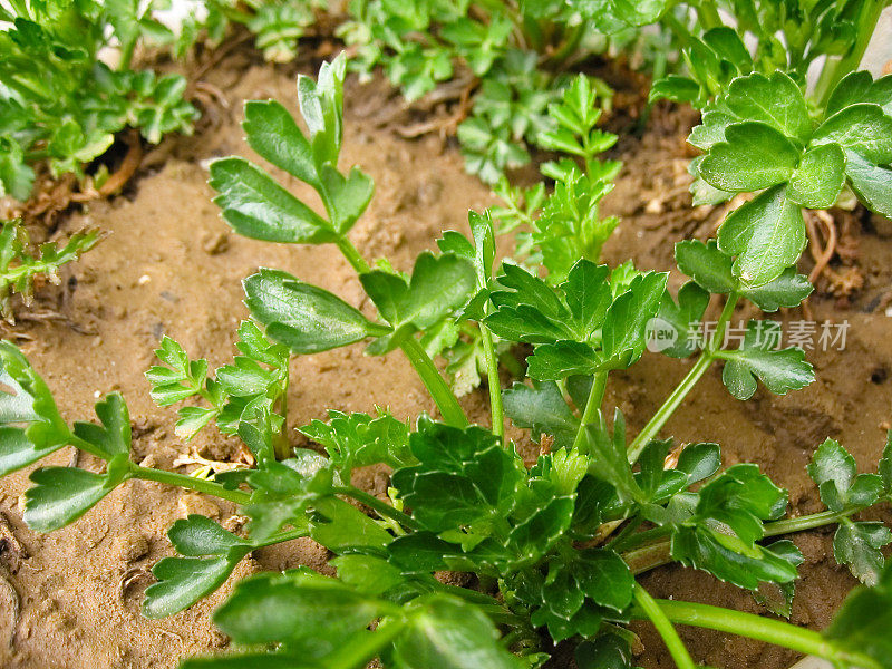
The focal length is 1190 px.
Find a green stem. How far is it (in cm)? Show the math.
Location: (662, 543)
Edges: (622, 554), (859, 510)
Size in the image = √((859 - 622)² + (554 - 510)²) = 241 px
Physical size ≈ 6.3 cm
Distance from the camera = focal length · physical size / size in the image = 1190 · 6.3 / 241 = 31.1 cm
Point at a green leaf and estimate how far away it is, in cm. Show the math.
Location: (297, 603)
Edges: (216, 610), (386, 610)
Size in the image = 386 - 216 = 170 px
Physical size ≈ 3.4 cm
Distance from the camera = focal length · physical size / size in the image = 1190 · 3.4 / 170 = 23.8 cm
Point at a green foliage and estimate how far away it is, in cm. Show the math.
Location: (575, 318)
Edges: (486, 318), (649, 318)
Size in the image = 649 - 486 = 163 px
Physical size ≈ 4.0 cm
Distance from the camera = focal length · physical size / size in the image = 1190 · 4.0 / 163 = 29.2 cm
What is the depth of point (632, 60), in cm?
43.2
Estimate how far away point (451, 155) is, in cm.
42.9
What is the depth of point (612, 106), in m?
0.429
